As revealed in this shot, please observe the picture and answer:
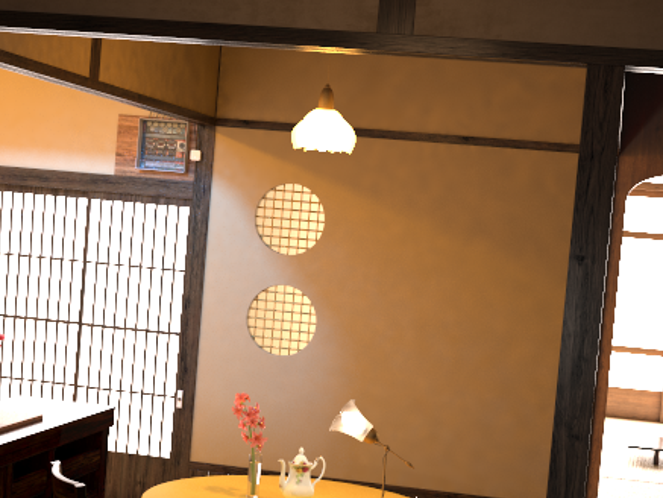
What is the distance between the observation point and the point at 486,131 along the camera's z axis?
7.68 meters

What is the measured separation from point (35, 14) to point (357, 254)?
13.0 ft

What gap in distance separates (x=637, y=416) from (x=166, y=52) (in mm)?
6273

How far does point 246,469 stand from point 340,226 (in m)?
1.55

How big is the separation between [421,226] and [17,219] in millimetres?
3982

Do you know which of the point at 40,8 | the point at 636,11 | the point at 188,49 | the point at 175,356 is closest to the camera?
the point at 636,11

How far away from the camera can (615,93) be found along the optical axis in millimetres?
3722

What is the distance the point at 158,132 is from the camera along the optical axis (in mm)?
8062

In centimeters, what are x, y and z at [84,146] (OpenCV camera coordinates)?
(-149, -61, 818)

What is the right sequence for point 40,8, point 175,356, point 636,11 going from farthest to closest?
point 175,356 → point 40,8 → point 636,11

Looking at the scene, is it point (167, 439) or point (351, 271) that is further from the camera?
point (167, 439)

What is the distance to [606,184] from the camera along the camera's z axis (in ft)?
12.2

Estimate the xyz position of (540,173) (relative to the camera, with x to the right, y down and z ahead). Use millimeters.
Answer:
(1188, -424, 7615)

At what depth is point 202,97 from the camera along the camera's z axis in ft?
25.4

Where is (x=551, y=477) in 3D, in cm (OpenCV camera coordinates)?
(62, 64, 376)

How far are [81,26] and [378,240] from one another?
13.0ft

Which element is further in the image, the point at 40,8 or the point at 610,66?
the point at 40,8

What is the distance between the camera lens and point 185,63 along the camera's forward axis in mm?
7402

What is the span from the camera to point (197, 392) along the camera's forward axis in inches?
317

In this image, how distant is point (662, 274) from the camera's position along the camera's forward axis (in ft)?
51.3

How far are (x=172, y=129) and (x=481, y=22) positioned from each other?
4458mm

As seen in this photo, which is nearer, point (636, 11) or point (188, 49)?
point (636, 11)

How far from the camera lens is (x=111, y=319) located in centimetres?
1006
